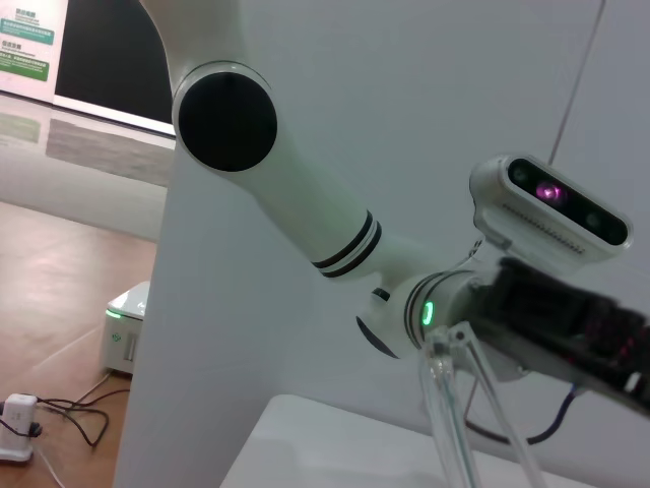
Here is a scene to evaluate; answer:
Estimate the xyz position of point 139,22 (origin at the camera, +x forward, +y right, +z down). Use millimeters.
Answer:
(3596, -1114, -1296)

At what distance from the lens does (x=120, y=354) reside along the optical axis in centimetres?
187.3

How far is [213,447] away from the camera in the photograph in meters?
0.73

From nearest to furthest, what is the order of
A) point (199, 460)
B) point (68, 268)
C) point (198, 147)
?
point (198, 147), point (199, 460), point (68, 268)

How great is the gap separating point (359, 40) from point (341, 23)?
0.02 m

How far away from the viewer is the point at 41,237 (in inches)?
111.61

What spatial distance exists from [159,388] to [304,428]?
18.7 centimetres

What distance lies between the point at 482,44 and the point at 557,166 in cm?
14.6

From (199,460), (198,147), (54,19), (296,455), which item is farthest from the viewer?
(54,19)

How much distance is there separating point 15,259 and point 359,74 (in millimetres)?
2292

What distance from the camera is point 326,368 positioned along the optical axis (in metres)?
0.70

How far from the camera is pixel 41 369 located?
180.7cm

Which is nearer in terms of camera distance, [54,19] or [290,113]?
[290,113]

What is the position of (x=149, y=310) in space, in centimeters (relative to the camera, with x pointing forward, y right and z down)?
(71.2, -21.0, 7.4)

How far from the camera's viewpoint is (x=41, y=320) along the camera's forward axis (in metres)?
2.08

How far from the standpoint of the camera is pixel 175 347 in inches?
28.19

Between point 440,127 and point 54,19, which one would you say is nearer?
point 440,127

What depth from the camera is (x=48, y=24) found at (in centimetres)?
380.3

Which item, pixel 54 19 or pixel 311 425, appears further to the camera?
pixel 54 19

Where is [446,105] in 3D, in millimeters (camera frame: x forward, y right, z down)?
(641, 119, -147)

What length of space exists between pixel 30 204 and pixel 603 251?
3284 millimetres

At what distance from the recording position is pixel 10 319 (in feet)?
6.68

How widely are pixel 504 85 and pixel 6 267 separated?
2303mm
